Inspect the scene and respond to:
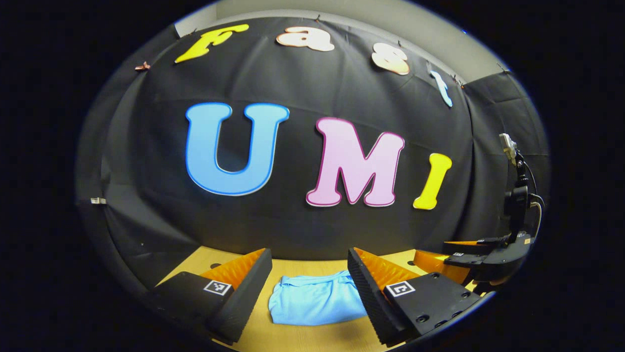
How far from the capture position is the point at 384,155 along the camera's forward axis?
483mm

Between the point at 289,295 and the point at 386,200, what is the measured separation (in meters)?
0.48

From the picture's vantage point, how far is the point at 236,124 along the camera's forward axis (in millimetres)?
391

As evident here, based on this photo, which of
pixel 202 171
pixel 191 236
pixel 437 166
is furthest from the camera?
pixel 437 166

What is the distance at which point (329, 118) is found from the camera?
440mm

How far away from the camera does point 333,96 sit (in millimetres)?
436

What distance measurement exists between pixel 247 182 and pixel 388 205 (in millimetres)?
477

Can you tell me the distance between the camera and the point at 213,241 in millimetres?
466

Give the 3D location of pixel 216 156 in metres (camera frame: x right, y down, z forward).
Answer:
(-0.269, -0.064, 0.388)

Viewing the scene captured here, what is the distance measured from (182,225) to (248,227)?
27.8 centimetres

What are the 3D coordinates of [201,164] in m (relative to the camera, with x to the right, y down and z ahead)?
(-0.320, -0.040, 0.380)

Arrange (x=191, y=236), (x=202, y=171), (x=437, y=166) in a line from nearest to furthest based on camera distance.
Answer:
(x=202, y=171) → (x=191, y=236) → (x=437, y=166)

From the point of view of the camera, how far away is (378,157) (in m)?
0.48

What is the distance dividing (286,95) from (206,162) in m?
0.32

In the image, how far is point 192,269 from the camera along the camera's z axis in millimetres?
325

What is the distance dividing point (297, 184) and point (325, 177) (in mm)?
85

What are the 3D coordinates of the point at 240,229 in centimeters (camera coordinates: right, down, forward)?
(-23.7, 19.9, 46.0)

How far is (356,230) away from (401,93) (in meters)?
0.62

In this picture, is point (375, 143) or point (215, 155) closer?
point (215, 155)

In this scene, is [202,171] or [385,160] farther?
[385,160]

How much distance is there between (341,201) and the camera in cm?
48.4

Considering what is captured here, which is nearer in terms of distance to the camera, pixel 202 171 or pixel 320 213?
pixel 202 171

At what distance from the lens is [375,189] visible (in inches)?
19.45
